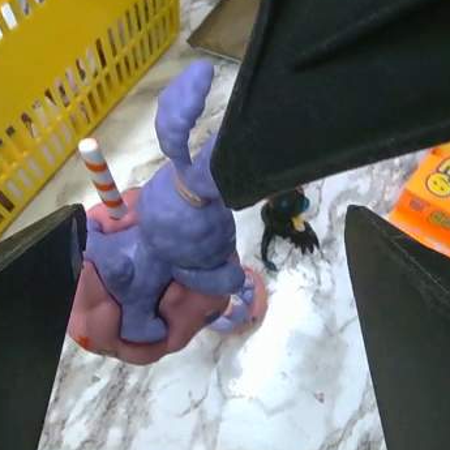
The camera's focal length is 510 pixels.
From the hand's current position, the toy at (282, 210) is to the right.
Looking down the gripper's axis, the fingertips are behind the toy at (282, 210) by 17 cm.
